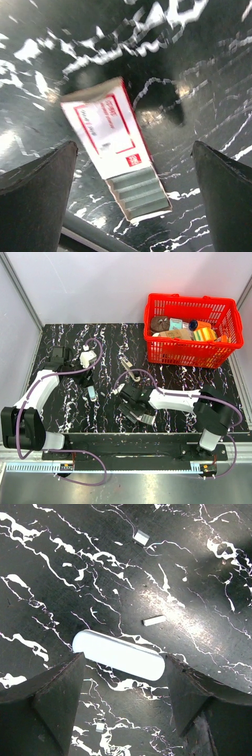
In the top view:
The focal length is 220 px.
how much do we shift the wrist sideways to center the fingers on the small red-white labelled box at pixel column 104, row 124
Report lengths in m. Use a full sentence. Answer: The side offset from the fingertips to the small red-white labelled box at pixel column 104, row 124 works out to 0.020 metres left.
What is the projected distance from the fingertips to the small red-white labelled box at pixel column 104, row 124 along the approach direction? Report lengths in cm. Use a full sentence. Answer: Counting only the direction the gripper points, the small red-white labelled box at pixel column 104, row 124 is ahead of the jaw tips by 0.8 centimetres.
